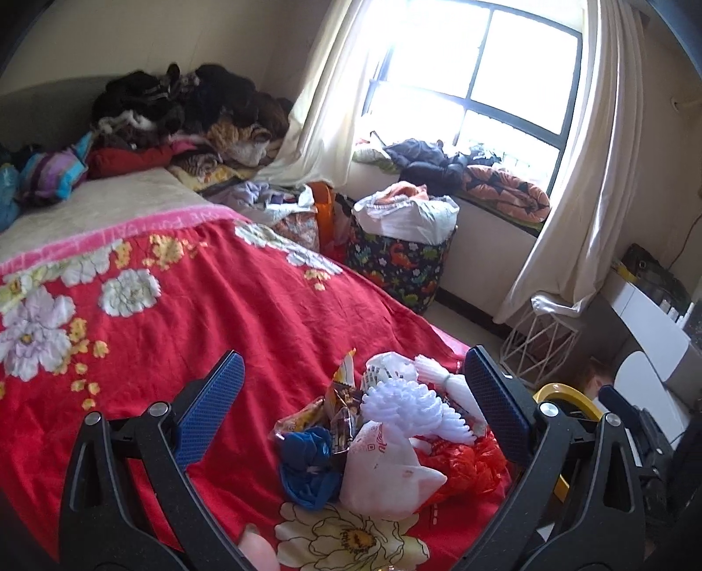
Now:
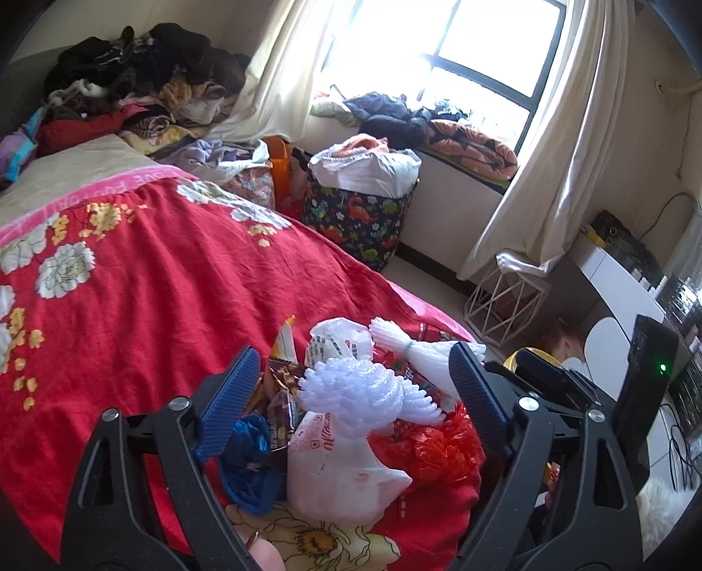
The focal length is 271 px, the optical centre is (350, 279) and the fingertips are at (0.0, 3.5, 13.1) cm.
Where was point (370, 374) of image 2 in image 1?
[420, 389]
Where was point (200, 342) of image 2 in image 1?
[267, 367]
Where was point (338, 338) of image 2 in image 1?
[390, 368]
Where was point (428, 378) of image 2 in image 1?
[463, 406]
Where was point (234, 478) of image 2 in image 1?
[294, 480]
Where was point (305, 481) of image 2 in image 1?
[360, 477]
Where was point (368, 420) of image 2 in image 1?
[417, 424]
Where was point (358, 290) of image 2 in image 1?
[403, 331]
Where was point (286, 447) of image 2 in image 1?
[346, 451]
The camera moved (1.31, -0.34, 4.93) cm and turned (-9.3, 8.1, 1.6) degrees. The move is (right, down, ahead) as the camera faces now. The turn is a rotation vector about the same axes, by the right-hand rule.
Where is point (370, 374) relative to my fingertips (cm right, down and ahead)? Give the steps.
Same point in image 1: (420, 389)
Lens distortion: too large to triangulate
Depth by eye ~ 13.6 cm
Right of the camera ~ 1.0 cm
Down from the camera ~ 5.0 cm
Offset = (right, down, depth) - fingertips = (1.0, 5.0, 13.6) - (0.0, 3.5, 13.1) = (1.0, 1.5, 0.5) cm
Between the fingers? maybe
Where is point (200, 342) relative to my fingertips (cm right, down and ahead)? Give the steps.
Same point in image 1: (267, 367)
Lens distortion: too large to triangulate
Depth by eye ~ 21.0 cm
Right of the camera ~ -13.4 cm
Down from the camera ~ 5.6 cm
Offset = (right, down, depth) - fingertips = (-13.4, 5.6, 21.0) - (0.0, 3.5, 13.1) = (-13.4, 2.1, 7.9) cm
Between the fingers? no
